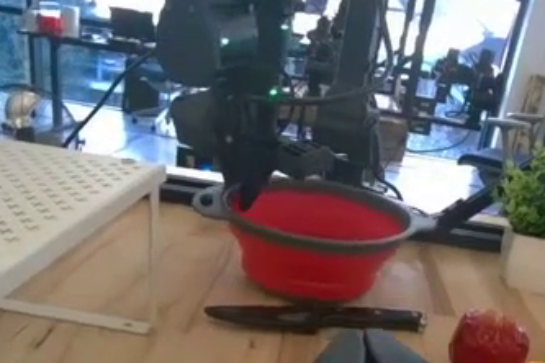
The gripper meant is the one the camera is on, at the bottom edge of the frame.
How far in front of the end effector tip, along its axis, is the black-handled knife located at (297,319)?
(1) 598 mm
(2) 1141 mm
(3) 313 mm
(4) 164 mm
(3)
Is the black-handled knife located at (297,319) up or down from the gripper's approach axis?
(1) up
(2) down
(2)
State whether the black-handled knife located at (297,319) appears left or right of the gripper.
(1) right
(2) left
(2)
